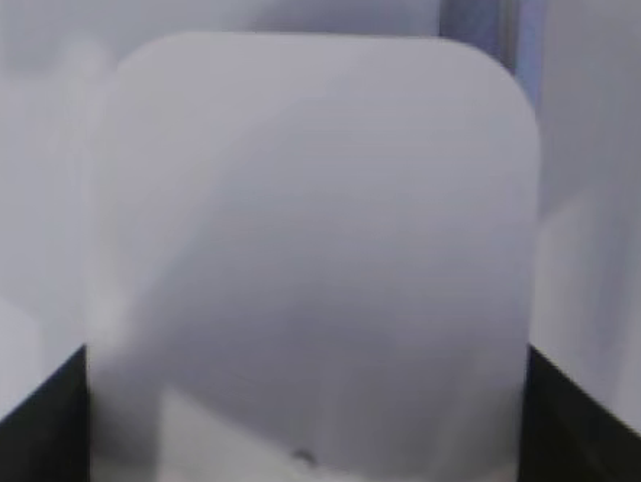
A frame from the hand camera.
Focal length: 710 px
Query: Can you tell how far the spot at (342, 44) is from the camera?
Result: 0.094 metres.
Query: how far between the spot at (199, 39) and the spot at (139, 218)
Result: 0.025 metres.
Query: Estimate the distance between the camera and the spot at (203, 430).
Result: 0.098 metres.
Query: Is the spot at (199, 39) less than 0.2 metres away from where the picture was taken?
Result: Yes.
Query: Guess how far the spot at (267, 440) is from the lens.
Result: 0.098 metres.
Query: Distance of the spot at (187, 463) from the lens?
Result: 0.098 metres.
